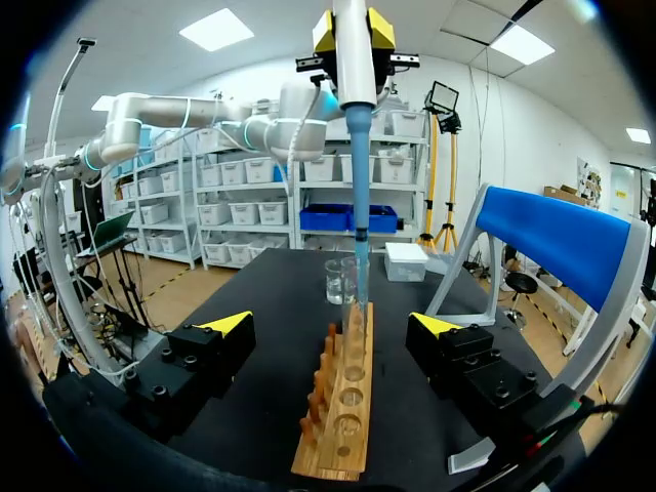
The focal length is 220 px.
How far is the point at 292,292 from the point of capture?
1.635 ft

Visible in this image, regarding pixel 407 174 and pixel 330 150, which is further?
pixel 330 150

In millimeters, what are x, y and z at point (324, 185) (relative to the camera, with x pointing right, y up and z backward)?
(-71, 486, -1837)

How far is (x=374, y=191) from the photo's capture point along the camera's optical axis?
2.283 metres

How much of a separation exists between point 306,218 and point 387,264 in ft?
4.545

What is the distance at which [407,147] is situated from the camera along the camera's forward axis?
151.8 cm

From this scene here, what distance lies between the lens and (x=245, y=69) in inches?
78.61

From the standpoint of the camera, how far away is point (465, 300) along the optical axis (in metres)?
0.428

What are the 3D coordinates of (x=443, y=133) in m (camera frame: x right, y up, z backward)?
(1.114, 1.079, -1.777)

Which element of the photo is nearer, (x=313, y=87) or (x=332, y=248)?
(x=313, y=87)

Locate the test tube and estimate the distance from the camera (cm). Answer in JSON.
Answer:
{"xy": [360, 292], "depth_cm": 15.1}

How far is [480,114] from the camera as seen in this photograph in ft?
5.959

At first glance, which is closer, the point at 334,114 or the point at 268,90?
the point at 334,114

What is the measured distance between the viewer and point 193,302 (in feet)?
5.303

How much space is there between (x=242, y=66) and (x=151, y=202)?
8.256ft

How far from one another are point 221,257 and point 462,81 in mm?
3527

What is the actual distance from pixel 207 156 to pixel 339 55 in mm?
2839

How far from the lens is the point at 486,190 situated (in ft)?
0.882
